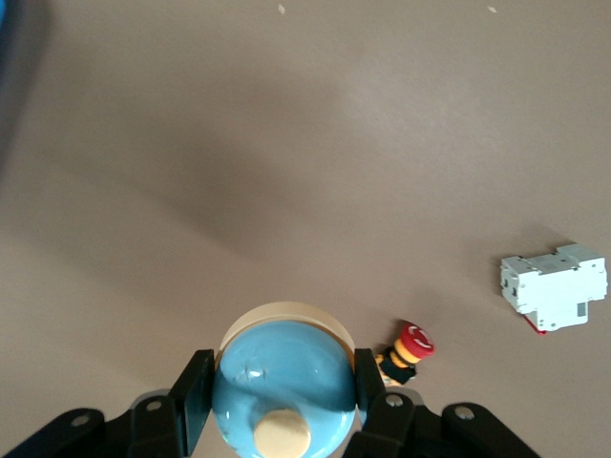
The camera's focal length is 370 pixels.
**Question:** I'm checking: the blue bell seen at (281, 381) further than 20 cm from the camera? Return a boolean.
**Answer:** false

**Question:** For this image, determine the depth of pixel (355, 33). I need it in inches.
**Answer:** around 11.8 in

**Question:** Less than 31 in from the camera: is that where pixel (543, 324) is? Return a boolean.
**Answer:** true

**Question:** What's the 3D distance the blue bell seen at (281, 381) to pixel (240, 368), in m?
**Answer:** around 0.016 m

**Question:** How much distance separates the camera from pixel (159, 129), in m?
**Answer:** around 0.331 m

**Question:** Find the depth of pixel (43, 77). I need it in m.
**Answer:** around 0.320 m

